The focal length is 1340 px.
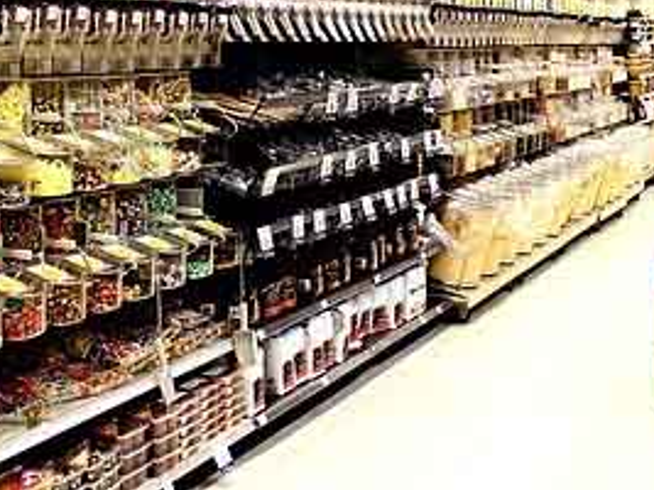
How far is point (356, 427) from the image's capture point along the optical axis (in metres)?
5.82

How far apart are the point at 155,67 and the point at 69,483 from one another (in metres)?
1.47

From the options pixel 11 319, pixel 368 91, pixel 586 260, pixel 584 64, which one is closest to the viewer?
pixel 11 319

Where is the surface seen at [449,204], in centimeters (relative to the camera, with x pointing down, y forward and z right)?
(-24, 778, 70)

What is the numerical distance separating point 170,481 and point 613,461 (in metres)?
1.89

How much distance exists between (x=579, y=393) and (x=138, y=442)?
2.72m

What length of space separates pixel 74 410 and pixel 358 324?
249 cm

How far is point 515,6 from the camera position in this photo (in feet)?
29.8

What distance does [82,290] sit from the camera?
4.08 m

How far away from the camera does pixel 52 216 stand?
4148mm

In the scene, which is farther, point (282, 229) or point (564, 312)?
point (564, 312)

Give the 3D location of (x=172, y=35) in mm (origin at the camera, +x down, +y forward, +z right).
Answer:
(-724, 4573, -534)

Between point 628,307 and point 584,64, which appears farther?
point 584,64

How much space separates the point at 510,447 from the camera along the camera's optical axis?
5.69 meters

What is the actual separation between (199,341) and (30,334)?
48.0 inches

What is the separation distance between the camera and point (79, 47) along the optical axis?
413 cm

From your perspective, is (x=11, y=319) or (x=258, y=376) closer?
(x=11, y=319)

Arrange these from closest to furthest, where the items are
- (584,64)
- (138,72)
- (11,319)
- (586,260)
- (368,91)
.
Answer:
(11,319) → (138,72) → (368,91) → (586,260) → (584,64)

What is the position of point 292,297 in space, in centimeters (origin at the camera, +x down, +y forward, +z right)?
(23, 580, -15)

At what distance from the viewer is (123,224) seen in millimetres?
4515

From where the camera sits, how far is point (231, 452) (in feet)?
17.5

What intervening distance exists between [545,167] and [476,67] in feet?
4.78

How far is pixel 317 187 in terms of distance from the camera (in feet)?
19.9
